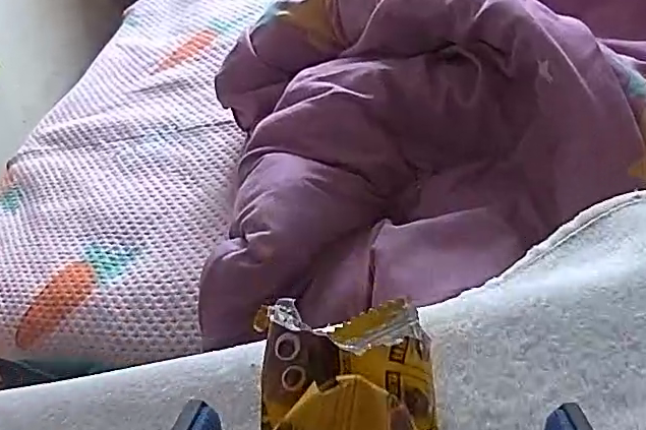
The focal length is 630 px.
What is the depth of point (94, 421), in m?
0.190
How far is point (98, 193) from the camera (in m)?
0.856
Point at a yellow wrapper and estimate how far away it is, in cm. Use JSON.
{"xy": [348, 398], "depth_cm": 13.4}
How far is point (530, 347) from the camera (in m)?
0.166
